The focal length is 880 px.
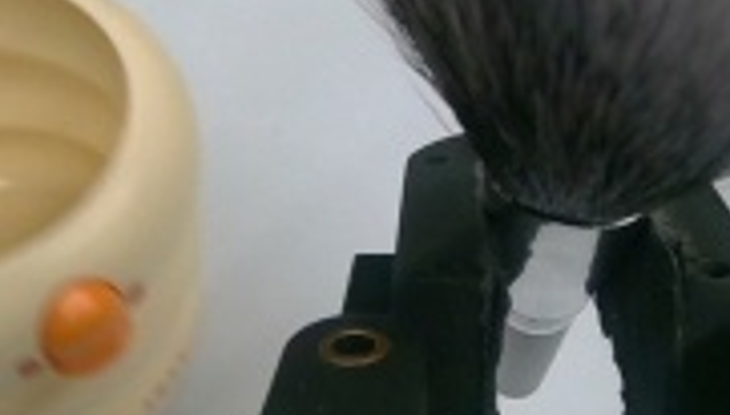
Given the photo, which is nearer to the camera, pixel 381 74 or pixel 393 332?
pixel 393 332

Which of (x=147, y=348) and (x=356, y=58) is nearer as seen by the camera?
(x=147, y=348)

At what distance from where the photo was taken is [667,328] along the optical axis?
79 millimetres

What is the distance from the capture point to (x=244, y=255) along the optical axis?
0.279m

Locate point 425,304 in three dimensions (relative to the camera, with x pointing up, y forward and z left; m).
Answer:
(-0.009, 0.080, -0.006)

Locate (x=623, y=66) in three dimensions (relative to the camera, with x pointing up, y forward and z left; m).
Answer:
(0.011, 0.064, -0.020)

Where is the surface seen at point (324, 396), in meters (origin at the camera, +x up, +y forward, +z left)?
(-0.014, 0.068, 0.003)

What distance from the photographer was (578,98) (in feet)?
0.217

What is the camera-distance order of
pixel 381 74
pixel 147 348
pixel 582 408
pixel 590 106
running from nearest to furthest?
pixel 590 106 → pixel 147 348 → pixel 582 408 → pixel 381 74

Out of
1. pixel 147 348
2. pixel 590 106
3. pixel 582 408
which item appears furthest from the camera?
pixel 582 408

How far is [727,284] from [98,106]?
17.8 centimetres

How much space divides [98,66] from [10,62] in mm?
32

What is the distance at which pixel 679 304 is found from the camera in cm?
7.7

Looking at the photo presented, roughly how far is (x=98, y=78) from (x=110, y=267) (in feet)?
0.196

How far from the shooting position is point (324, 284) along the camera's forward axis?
0.914 feet

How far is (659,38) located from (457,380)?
0.035 meters

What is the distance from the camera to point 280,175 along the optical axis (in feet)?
0.971

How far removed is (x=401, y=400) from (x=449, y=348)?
0.044ft

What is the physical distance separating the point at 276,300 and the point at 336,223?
33 mm

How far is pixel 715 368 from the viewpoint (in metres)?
0.076

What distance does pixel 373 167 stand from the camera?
30.4 cm

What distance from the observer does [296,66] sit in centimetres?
32.1

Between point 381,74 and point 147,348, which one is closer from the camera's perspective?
point 147,348
